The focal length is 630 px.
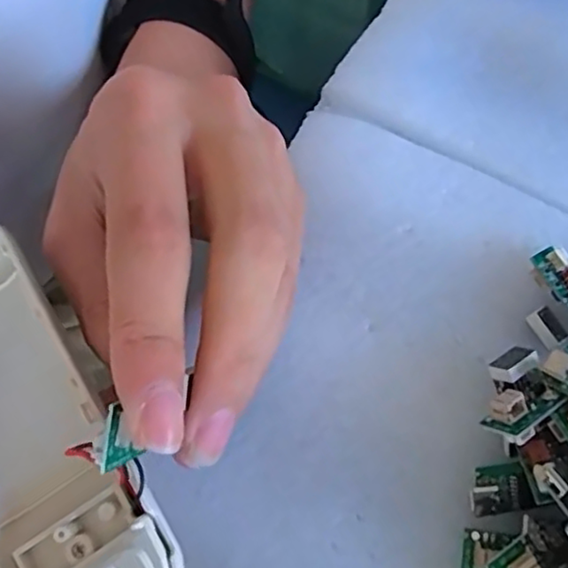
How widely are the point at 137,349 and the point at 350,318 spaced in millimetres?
81

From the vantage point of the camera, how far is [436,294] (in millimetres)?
198

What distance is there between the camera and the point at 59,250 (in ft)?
0.60

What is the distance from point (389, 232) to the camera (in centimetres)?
20.6

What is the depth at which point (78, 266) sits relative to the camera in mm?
177

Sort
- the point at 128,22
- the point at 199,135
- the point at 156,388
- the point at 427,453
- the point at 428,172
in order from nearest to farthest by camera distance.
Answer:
1. the point at 156,388
2. the point at 199,135
3. the point at 427,453
4. the point at 428,172
5. the point at 128,22

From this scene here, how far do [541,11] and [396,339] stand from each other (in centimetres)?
14.5

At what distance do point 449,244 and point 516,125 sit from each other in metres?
0.05

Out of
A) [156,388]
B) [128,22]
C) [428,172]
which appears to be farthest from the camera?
[128,22]

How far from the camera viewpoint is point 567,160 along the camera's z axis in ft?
0.68

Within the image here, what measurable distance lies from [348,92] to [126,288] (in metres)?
0.13

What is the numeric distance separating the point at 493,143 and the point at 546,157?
1.9cm

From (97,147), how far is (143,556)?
0.334 ft

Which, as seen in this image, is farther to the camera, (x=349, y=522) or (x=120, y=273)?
(x=349, y=522)

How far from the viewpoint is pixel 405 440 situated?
18.6cm

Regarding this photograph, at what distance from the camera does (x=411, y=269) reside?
20.2 cm

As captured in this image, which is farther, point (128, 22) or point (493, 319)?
point (128, 22)

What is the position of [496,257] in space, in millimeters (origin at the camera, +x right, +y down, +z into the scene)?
(68, -8, 198)

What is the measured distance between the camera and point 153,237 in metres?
0.14

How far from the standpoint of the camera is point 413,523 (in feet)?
0.58

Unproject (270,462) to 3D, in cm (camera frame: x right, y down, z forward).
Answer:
(-0.4, 5.2, 18.8)

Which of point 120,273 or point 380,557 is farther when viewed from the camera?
point 380,557

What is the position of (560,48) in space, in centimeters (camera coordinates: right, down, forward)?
(10.4, -8.9, 22.7)
